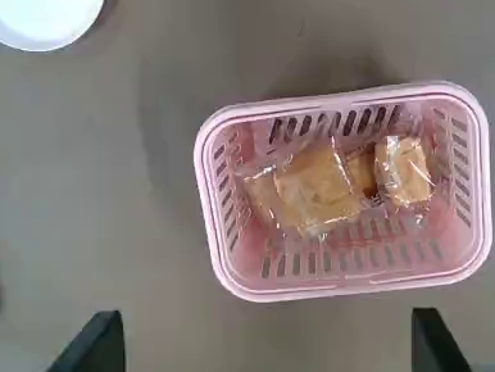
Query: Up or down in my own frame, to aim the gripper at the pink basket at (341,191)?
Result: down
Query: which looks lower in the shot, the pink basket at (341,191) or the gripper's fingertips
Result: the gripper's fingertips
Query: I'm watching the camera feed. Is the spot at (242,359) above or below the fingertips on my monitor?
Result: below
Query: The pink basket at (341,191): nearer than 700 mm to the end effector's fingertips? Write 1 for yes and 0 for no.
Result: 1
